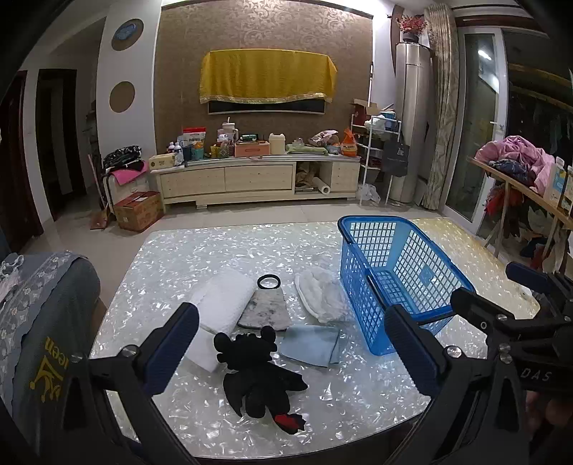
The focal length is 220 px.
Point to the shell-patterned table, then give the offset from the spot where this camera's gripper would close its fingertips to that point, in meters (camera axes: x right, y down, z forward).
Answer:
(201,258), offset (-0.214, 0.010, 0.371)

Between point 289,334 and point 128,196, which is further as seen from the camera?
point 128,196

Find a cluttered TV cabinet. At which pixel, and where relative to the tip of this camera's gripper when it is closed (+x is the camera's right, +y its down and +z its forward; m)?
[258, 179], offset (-0.241, -0.500, 1.518)

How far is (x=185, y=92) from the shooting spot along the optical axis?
1.417m

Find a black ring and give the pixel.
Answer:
[269, 282]

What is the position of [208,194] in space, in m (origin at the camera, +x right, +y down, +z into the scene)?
(-0.640, -0.352, 1.625)

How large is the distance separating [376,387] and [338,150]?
5.816ft

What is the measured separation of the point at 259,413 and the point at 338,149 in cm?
184.7

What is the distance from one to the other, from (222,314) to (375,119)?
1.784 m

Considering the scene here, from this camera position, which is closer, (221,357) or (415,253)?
(221,357)

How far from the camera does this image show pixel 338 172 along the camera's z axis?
5.799 feet

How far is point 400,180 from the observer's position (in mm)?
1837

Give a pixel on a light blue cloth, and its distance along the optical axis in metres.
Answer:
(311,344), 0.324 metres

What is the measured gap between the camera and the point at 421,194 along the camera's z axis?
1.922 m

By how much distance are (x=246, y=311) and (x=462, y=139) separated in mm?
2398

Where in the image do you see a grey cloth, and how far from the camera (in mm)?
(267,309), 374 mm

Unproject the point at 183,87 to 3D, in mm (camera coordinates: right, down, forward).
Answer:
(-914, -1303, 1389)

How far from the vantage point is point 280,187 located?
1730mm

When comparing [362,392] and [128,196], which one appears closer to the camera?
[362,392]

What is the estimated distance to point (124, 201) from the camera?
136.0 centimetres

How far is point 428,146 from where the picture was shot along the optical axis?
1719 mm

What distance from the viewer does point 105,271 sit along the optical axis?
1001 millimetres

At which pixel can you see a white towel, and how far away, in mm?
(224, 299), 360 mm
